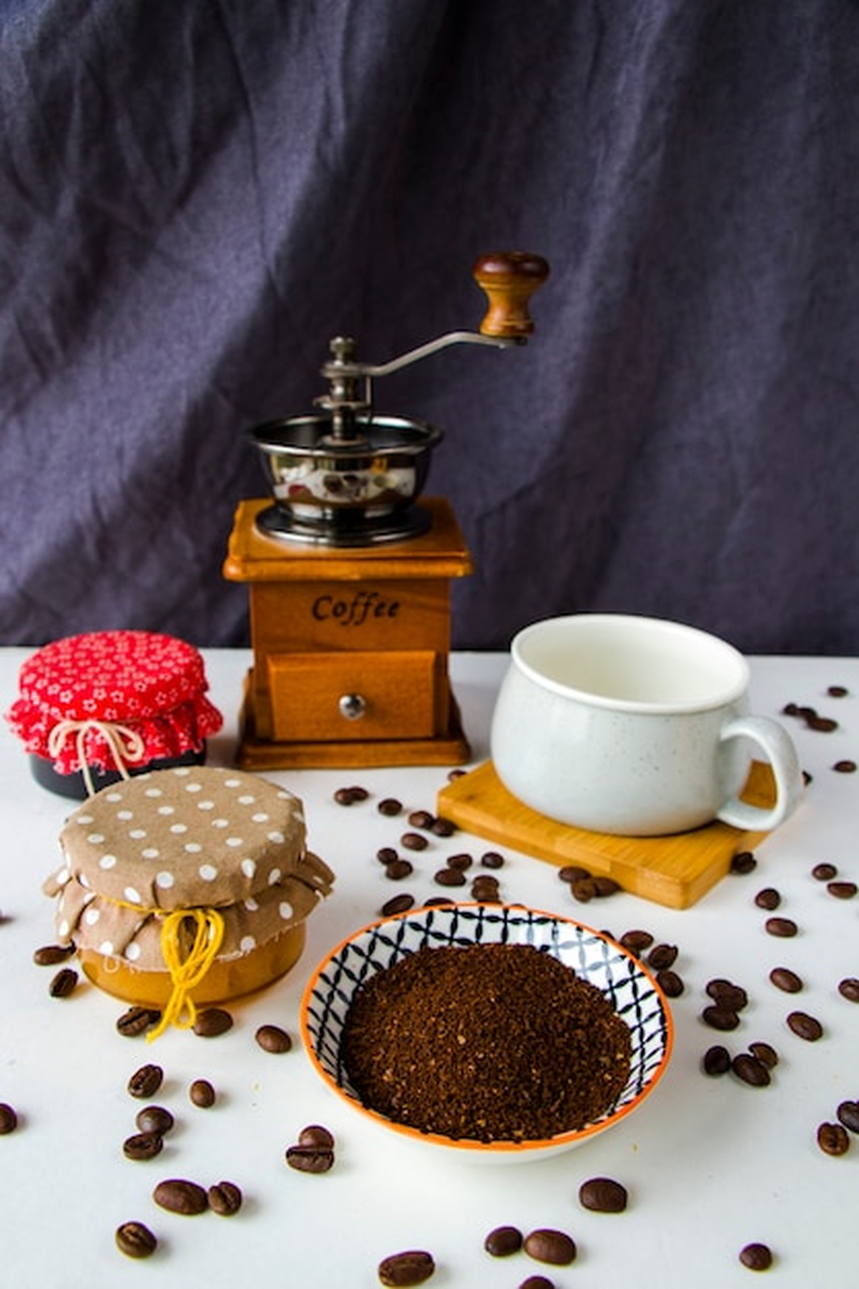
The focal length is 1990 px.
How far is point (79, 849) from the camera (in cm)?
65.0
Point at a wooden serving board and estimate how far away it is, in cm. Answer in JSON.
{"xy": [598, 849], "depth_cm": 73.6}
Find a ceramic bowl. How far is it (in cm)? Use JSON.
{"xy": [491, 929], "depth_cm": 67.4}
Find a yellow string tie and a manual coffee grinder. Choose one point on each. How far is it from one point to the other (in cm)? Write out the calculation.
Yellow string tie: pixel (188, 964), depth ≈ 63.6 cm
Manual coffee grinder: pixel (357, 565), depth ≈ 79.4 cm
Gap across the image ≈ 14.2 cm
Depth gap = 79.4 - 63.6 = 15.8 cm
Straight-line distance = √(gap across the image² + depth gap²) = √(14.2² + 15.8²) = 21.2 cm
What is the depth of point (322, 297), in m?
0.896
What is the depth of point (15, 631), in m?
0.967
